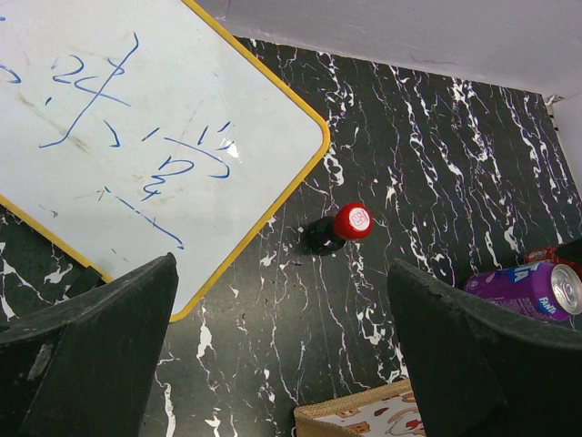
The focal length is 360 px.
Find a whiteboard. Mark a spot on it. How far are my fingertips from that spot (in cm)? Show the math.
Where the fingertips would meet: at (279, 266), depth ≈ 14.9 cm
Whiteboard: at (152, 141), depth ≈ 27.2 cm
Forward = object depth − fingertip depth = 27.2 − 14.9 = 12.3 cm
Right of the fingertips ≈ -9.9 cm
Down from the fingertips ≈ -8.0 cm
Straight-line distance = √(forward² + right² + down²) = √(12.3² + (-9.9)² + (-8.0)²) = 17.7 cm
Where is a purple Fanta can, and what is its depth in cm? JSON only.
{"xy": [542, 290], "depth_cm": 37.2}
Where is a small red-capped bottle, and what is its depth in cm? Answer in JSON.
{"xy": [326, 234], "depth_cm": 37.7}
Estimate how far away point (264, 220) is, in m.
0.283
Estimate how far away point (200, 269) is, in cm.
28.6
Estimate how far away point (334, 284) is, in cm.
39.6
